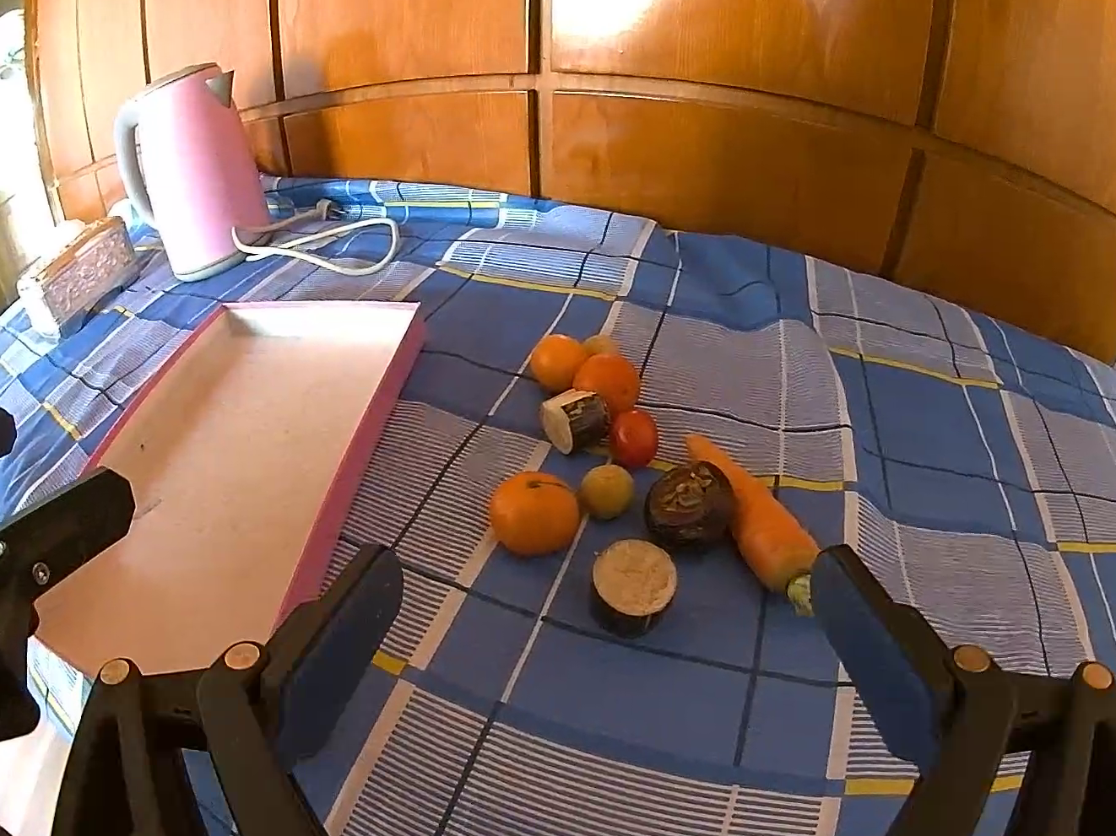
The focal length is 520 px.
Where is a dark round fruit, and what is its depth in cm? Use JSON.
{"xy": [689, 507], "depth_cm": 23.1}
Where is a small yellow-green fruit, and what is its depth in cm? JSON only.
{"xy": [607, 491], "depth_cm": 24.6}
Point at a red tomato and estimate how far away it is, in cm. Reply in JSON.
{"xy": [634, 438], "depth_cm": 27.3}
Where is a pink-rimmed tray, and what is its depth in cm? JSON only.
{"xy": [381, 397], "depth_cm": 27.7}
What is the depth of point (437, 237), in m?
0.49
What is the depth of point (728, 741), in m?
0.16
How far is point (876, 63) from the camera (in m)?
0.36
